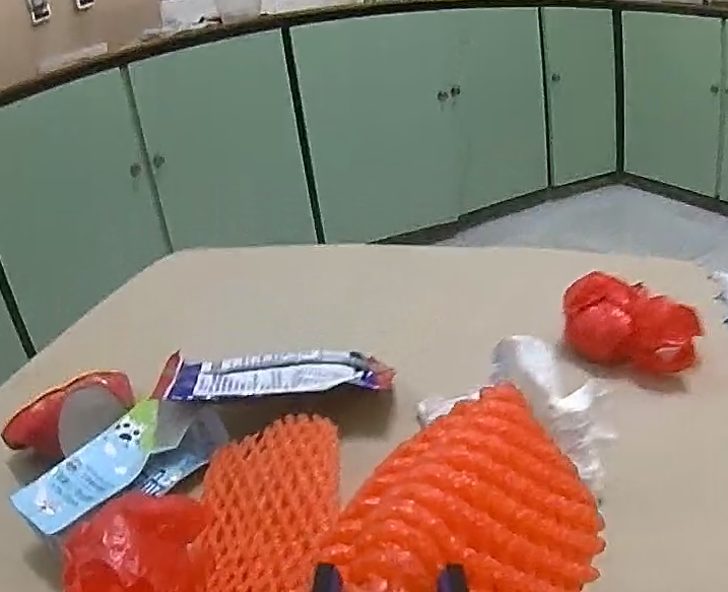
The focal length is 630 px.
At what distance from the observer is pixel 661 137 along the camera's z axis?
7.035 feet

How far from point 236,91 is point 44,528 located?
4.787ft

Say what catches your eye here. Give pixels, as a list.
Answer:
- orange foam net (469,510)

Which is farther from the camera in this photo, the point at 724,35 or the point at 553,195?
the point at 553,195

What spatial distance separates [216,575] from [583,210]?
2.118 m

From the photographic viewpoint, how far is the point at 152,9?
1.554 m

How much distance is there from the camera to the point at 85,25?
147.2cm

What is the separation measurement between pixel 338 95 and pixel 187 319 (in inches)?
51.89

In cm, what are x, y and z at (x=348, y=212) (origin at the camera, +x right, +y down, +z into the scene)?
(-4.5, -24.5, 182.0)

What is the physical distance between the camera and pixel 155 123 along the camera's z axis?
146.8cm

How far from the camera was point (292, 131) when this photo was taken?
1.660 meters

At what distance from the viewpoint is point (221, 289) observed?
54.7 centimetres

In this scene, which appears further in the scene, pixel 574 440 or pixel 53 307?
pixel 53 307

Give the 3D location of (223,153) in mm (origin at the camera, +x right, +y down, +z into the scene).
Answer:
(-363, -382, 1585)

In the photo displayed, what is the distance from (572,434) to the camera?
0.252 metres

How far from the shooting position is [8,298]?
4.550 ft

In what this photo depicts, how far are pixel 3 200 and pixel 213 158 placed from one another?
54.6 cm

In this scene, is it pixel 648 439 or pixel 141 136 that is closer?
pixel 648 439
